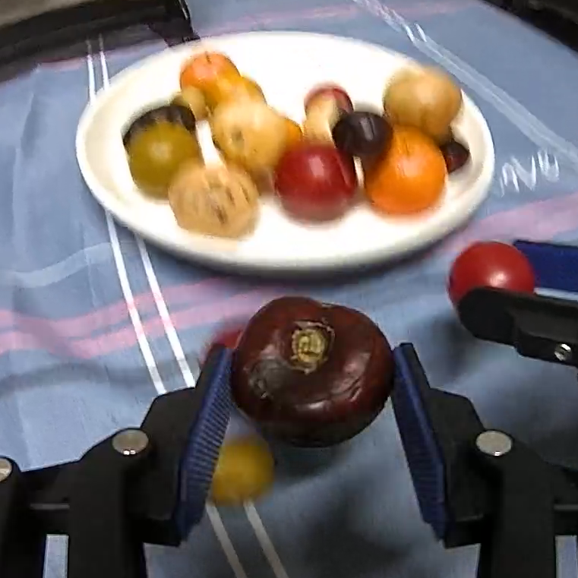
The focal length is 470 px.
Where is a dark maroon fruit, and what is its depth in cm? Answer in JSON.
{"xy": [311, 375], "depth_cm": 10.6}
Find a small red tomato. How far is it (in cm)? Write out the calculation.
Position in the image: (316, 179)
Opposite edges: (274, 178), (357, 186)
Span in the image = √((357 - 274)² + (186 - 178)²) = 83 px
Physical span ≈ 4.1 cm
Distance from the camera = focal length · physical span / span in the image = 470 · 4.1 / 83 = 23.2 cm
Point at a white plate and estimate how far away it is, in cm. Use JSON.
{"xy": [286, 63], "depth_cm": 36.0}
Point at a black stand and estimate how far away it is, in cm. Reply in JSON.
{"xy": [33, 36], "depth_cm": 35.6}
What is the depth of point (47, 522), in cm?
6.1
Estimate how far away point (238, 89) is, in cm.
28.8
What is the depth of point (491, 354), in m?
0.199
